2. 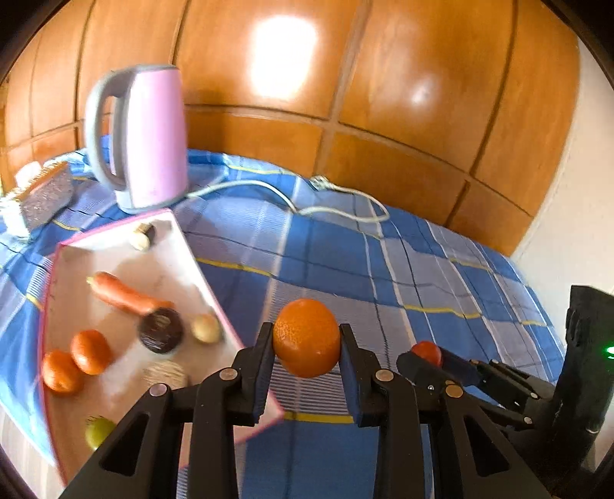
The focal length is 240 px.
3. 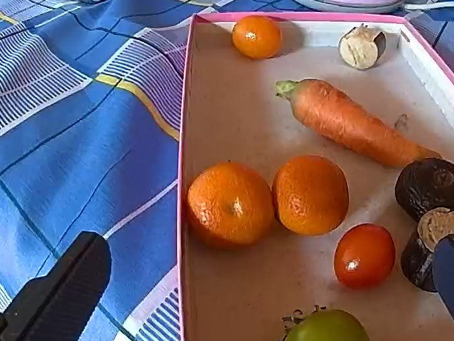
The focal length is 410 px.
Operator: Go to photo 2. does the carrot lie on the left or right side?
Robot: Left.
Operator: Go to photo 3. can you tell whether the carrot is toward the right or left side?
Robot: Right.
